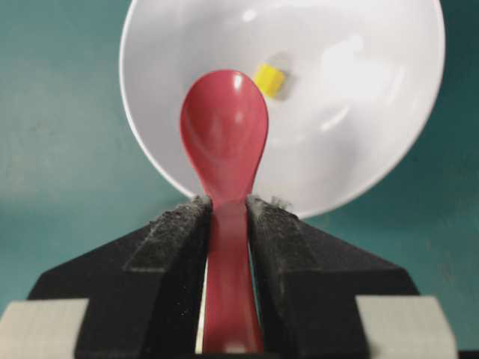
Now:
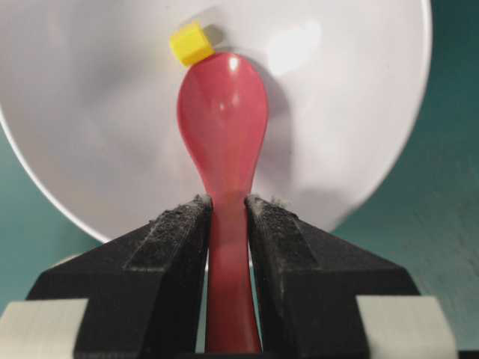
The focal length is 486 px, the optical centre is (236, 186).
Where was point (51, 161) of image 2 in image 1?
[155, 128]
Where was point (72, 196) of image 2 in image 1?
[168, 155]
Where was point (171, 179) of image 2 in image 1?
hidden
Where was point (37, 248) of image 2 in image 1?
[124, 223]
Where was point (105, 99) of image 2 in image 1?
hidden
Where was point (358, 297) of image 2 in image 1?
on the gripper
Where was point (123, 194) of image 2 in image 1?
hidden
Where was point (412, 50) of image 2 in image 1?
[441, 47]
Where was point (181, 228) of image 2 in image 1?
on the gripper
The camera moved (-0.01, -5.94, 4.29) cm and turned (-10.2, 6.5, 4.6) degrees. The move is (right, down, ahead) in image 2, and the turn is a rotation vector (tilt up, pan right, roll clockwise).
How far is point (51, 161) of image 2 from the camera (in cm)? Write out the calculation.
In image 1: (155, 128)
Lens distortion: small
With the camera's turn undone = (155, 128) rotated by (10.2, -6.5, -4.6) degrees = (84, 44)
Parallax in y = 44 - 161 = -117 px
Pixels from centre = 44 - 186 = -142 px
Depth = (focal length · move down - pixels from centre · move ahead) / parallax = (486 · (-5.94) - (-142) · 4.29) / (-117) = (-2886.84 - (-609.18)) / (-117) = -2277.66 / (-117) = 19.5 cm
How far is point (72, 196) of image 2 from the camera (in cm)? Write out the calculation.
In image 1: (168, 155)
Lens distortion: small
With the camera's turn undone = (168, 155) rotated by (10.2, -6.5, -4.6) degrees = (102, 73)
Parallax in y = 73 - 196 = -123 px
Pixels from centre = 73 - 186 = -113 px
Depth = (focal length · move down - pixels from centre · move ahead) / parallax = (486 · (-5.94) - (-113) · 4.29) / (-123) = (-2886.84 - (-484.77)) / (-123) = -2402.07 / (-123) = 19.5 cm
